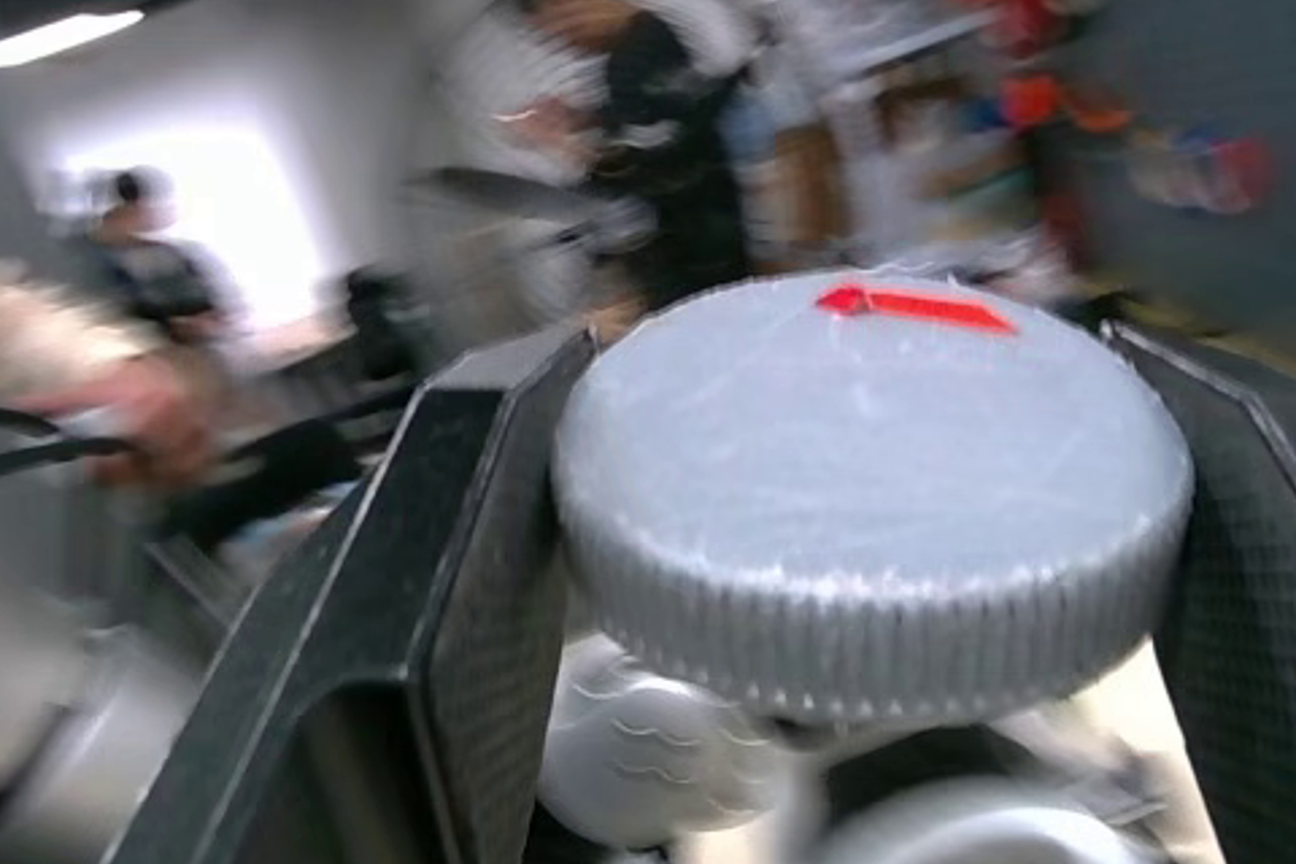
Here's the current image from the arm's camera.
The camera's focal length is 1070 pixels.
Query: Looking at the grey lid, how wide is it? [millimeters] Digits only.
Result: 45
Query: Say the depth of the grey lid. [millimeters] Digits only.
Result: 76
